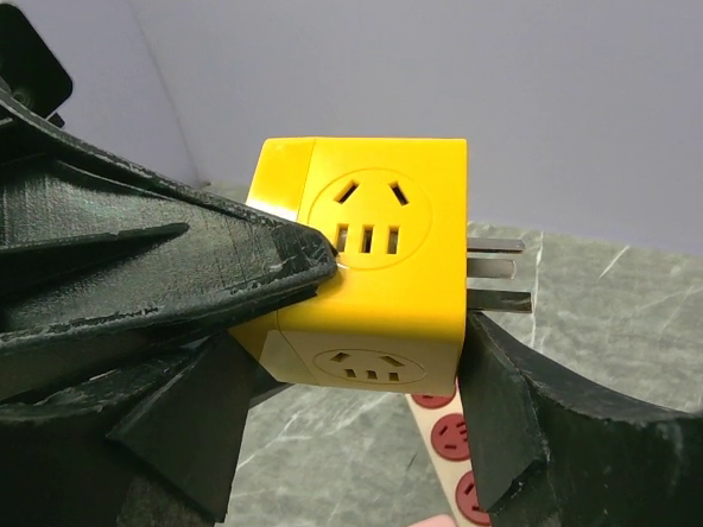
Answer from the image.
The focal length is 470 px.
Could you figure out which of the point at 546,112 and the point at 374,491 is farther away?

It's the point at 546,112.

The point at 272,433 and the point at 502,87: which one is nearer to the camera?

The nearer one is the point at 272,433.

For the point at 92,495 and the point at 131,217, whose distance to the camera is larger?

The point at 131,217 is deeper.

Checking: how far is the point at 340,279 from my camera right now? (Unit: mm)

I'd estimate 110 mm.

